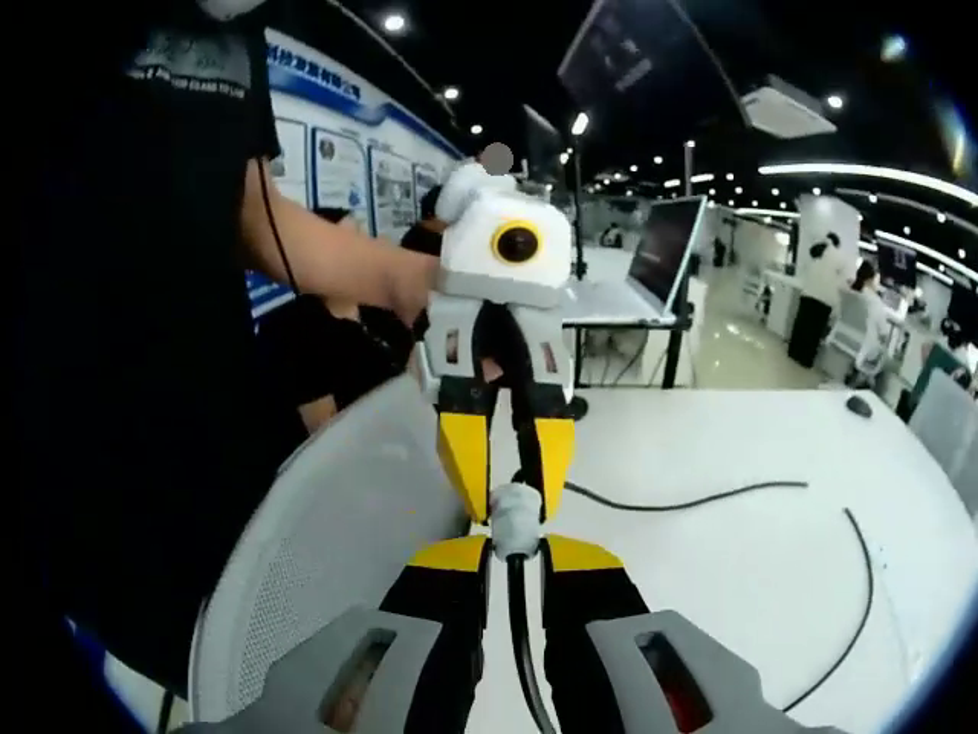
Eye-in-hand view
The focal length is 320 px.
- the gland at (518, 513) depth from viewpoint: 115 mm
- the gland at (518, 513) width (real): 19 mm
